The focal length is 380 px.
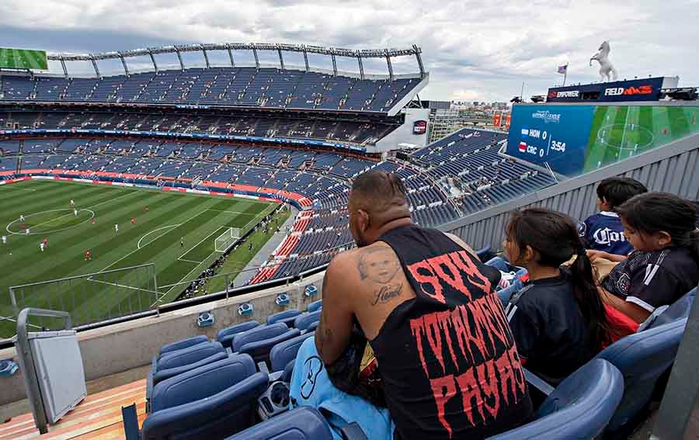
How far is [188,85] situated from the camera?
49.3m

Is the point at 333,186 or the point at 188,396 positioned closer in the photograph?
the point at 188,396

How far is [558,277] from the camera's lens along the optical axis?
2133 millimetres

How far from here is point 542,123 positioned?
15.3m

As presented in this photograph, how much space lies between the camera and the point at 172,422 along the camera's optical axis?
1.99 m

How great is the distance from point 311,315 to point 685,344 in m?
3.78

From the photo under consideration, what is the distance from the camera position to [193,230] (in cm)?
2552

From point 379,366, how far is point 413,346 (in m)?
0.19

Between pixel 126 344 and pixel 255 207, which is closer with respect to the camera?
pixel 126 344

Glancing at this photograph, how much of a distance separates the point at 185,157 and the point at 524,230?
45946 millimetres

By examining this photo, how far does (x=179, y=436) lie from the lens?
2.07 meters

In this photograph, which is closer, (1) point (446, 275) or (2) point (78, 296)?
(1) point (446, 275)

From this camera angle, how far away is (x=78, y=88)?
51.4m

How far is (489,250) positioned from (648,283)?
15.4 feet

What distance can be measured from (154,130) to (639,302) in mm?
53800

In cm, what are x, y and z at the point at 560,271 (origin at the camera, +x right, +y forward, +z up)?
(121, 215, -30)

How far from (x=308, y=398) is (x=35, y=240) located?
2824 centimetres

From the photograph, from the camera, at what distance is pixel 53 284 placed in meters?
17.4

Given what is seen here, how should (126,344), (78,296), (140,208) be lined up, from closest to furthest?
(126,344) < (78,296) < (140,208)

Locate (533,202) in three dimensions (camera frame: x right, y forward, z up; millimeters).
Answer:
(3703, 7543, 359)

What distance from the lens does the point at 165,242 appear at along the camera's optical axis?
2316cm

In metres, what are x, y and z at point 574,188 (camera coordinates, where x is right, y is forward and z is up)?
(4.13, 6.90, 0.57)

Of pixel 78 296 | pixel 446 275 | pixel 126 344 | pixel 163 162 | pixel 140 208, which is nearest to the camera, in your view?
pixel 446 275
